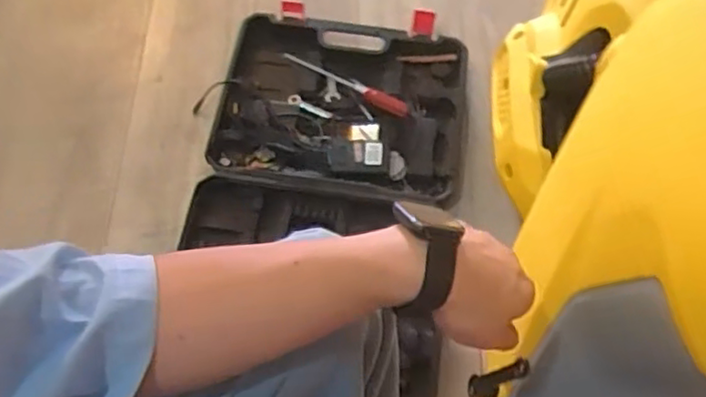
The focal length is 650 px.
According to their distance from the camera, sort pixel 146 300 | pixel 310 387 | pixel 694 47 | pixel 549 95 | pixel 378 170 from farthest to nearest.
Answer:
pixel 378 170 → pixel 549 95 → pixel 694 47 → pixel 310 387 → pixel 146 300

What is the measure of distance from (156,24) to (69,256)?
2.916 feet

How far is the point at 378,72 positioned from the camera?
1.15 m

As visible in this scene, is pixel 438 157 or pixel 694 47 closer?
pixel 694 47

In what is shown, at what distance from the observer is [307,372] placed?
451mm

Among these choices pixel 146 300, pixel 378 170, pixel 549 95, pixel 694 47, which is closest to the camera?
pixel 146 300

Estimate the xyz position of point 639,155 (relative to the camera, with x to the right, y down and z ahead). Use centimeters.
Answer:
(24.1, -3.6, 54.3)

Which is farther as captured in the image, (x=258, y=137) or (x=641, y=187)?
(x=258, y=137)

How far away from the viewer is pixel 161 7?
4.003 feet

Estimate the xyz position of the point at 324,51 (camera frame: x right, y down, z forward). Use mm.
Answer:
(-52, -268, 1178)

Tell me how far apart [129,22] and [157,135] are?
0.25 m

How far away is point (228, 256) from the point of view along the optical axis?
423mm

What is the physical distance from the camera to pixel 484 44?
1220mm

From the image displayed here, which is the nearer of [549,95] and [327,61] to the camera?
[549,95]

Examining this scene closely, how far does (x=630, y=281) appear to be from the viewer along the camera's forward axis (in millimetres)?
527

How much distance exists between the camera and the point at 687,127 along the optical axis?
1.610 feet

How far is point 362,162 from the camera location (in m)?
1.06

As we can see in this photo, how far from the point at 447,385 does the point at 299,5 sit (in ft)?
2.29

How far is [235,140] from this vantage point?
107.9 cm

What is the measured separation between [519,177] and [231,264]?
19.60 inches

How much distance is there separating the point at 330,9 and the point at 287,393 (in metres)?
0.97

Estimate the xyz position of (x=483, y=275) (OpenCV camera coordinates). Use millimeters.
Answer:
(85, 50, 422)

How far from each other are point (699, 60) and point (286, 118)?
719 mm
